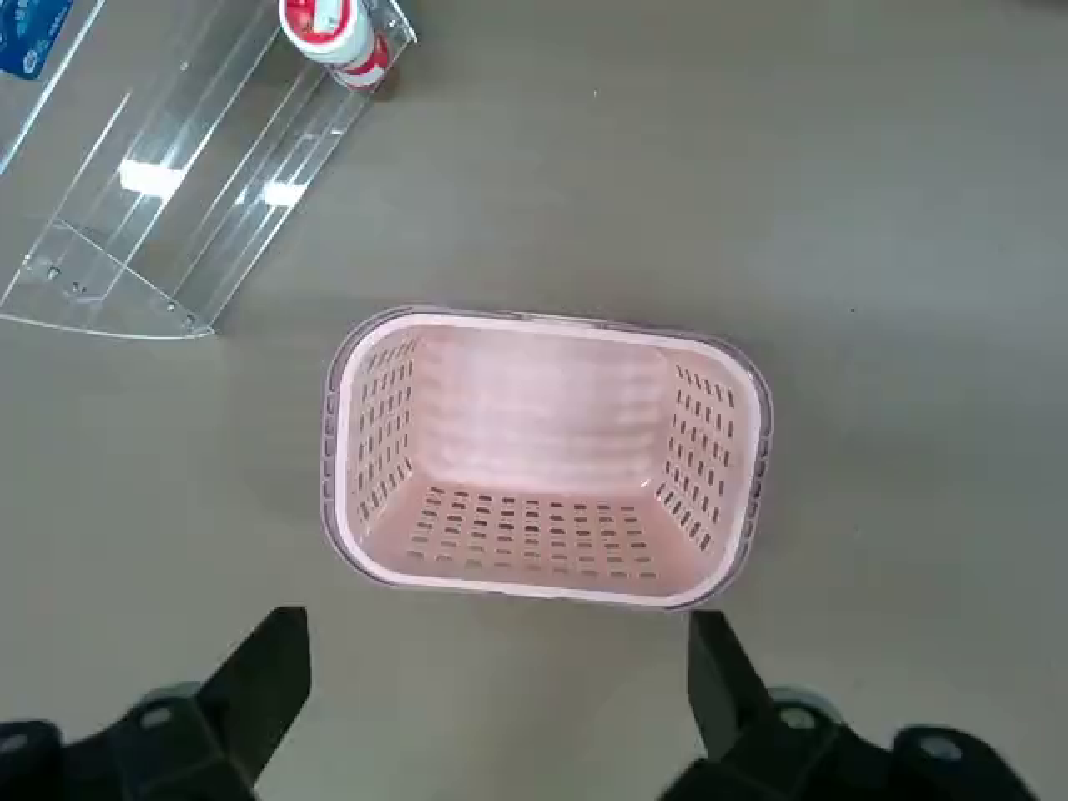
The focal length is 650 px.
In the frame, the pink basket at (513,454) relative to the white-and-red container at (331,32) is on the right.
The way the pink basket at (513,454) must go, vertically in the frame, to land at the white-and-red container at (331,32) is up.
